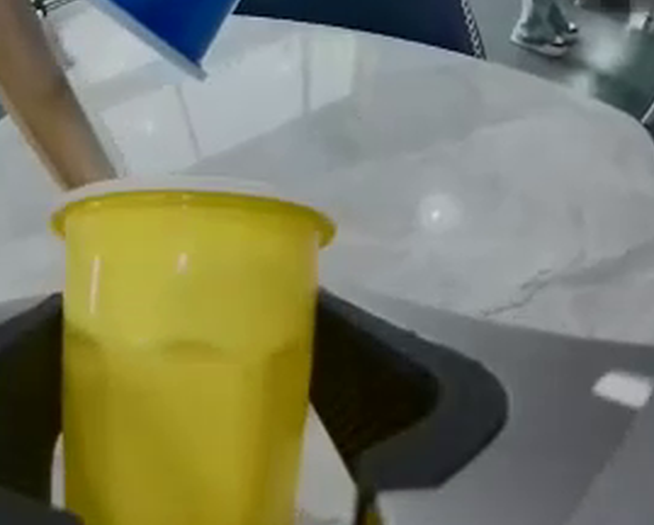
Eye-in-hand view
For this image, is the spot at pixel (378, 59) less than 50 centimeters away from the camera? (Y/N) Y
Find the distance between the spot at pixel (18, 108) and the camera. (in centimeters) Maybe 6.9 centimeters.
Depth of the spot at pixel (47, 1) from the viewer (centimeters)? The depth is 178.2 centimeters.
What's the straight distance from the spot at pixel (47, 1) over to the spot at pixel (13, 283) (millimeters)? Roughly 3159 millimeters in a straight line.
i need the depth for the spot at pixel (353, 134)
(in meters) About 0.307 meters.
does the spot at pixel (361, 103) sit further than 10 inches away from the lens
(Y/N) Y
